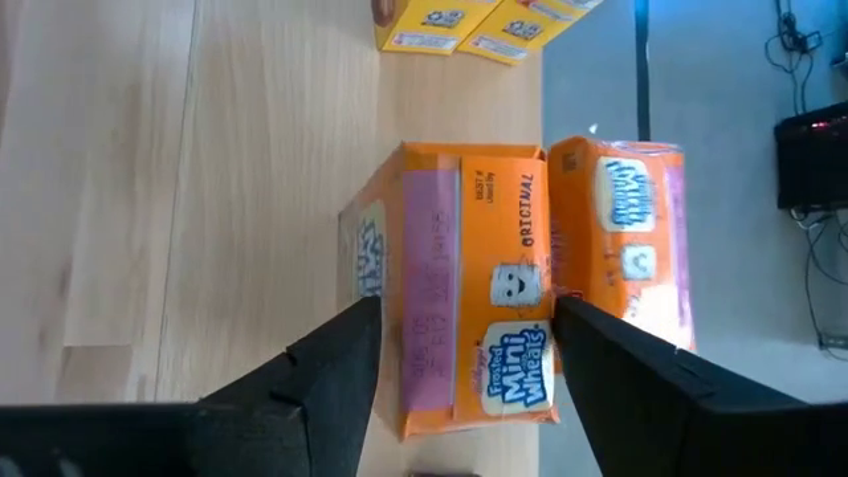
1. Tell me how far into the scene the plank @ 305,106 sits, measured from the camera. Use centimeters.
Approx. 21.0 cm.
2. How far forward is the yellow box @ 419,25, measured from the fingertips along where the gripper points (centimeters)?
Approx. 13.9 cm.
3. On the wrist camera, does the arm need to shift up or down to be pointed dead at the plank @ 305,106?
Up.
4. The orange cereal box @ 445,219: lateral and vertical shift needed to align the TCP (centimeters)?
0.7 cm to the left; 2.5 cm up.
5. Which direction and how far sideways to align the fingertips with the yellow box @ 419,25 (centimeters)?
1.7 cm to the left.
6. does the tool need to go right to center on the plank @ 305,106
Return a boolean.
False
